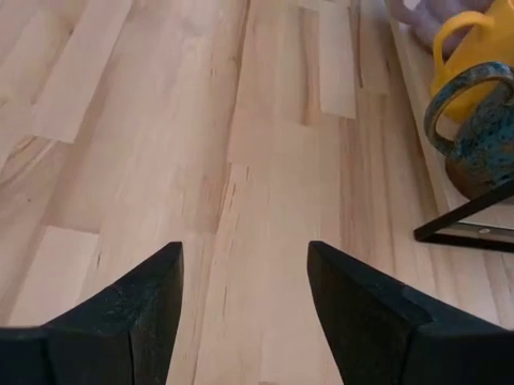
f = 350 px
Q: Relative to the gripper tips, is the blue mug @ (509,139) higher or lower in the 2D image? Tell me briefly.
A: The blue mug @ (509,139) is higher in the 2D image.
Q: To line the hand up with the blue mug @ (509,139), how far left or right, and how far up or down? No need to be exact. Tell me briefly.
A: 0.19 metres right and 0.01 metres up in the gripper frame.
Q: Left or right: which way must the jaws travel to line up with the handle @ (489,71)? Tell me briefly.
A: Right, as far as I can tell.
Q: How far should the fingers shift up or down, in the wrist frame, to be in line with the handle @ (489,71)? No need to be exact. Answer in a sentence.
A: Move 0.05 metres up.
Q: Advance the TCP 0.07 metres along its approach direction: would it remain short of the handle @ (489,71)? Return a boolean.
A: true
